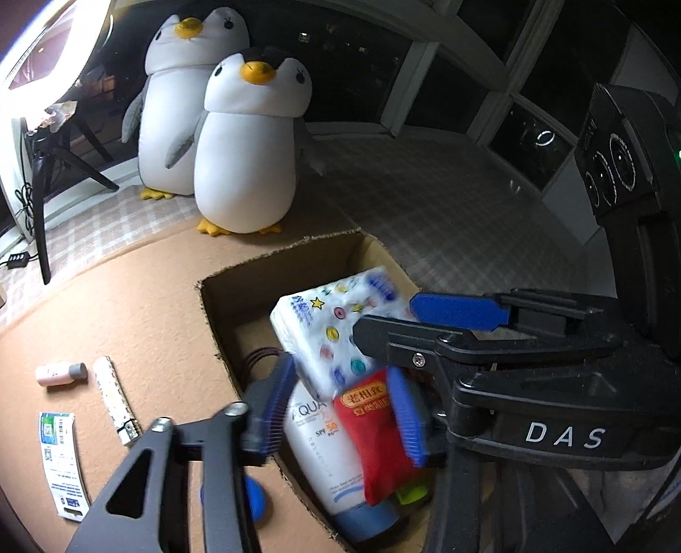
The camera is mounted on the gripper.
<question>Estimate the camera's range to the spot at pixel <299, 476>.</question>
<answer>~157 mm</answer>
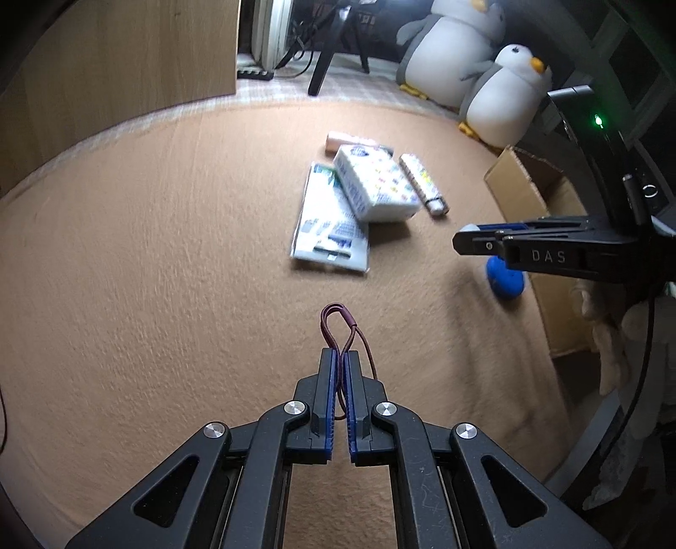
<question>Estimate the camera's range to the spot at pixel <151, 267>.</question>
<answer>~169 mm</answer>
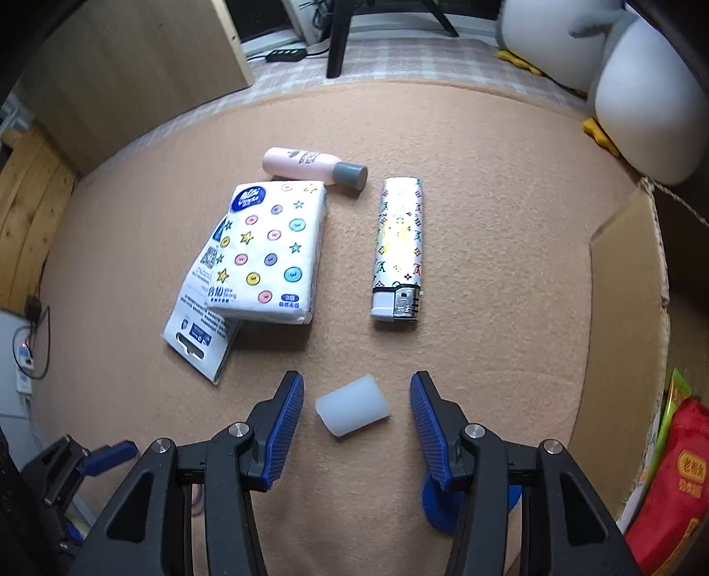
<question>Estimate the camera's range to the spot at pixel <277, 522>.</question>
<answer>~116 mm</answer>
